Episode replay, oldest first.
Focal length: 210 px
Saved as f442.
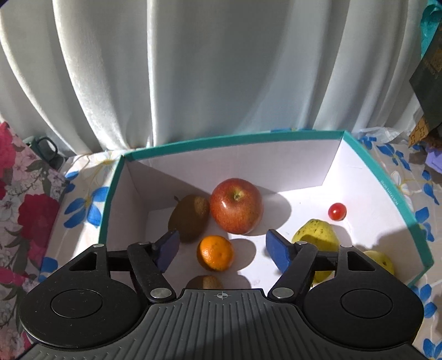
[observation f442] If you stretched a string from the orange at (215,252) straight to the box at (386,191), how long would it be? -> 0.203 m
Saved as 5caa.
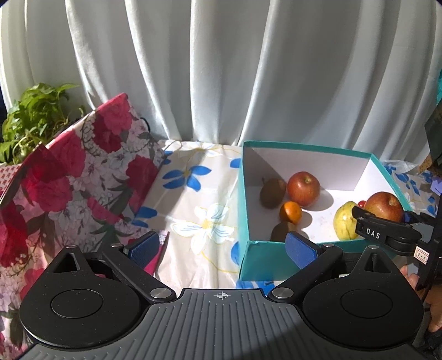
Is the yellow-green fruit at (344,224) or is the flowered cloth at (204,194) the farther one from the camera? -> The flowered cloth, I'd say.
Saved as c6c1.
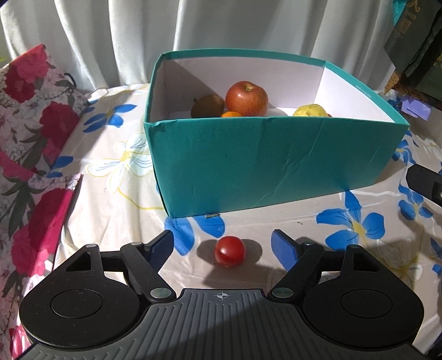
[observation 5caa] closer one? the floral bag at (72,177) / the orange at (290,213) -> Looks like the floral bag.
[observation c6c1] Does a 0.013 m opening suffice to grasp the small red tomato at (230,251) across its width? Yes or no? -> No
